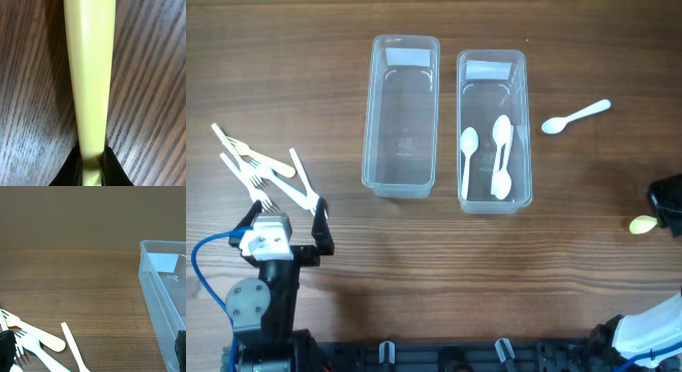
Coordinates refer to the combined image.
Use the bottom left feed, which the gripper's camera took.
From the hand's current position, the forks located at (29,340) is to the left.
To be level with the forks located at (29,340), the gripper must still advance 12.6 centimetres.
